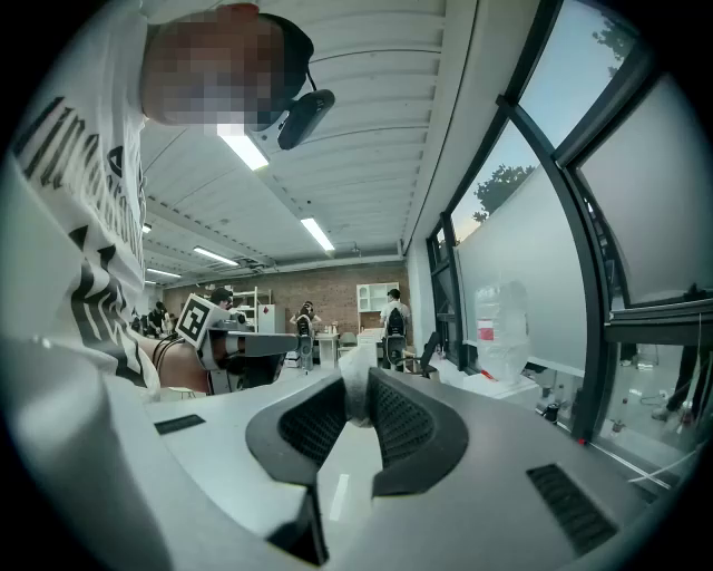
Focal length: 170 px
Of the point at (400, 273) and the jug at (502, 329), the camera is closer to the jug at (502, 329).
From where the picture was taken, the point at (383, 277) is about 4.26m away.
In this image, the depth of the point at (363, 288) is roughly 4.05m.
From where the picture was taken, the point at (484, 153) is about 1.06m away.
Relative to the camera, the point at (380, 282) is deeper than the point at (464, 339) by 2.31m.
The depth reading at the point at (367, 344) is 3.43m.
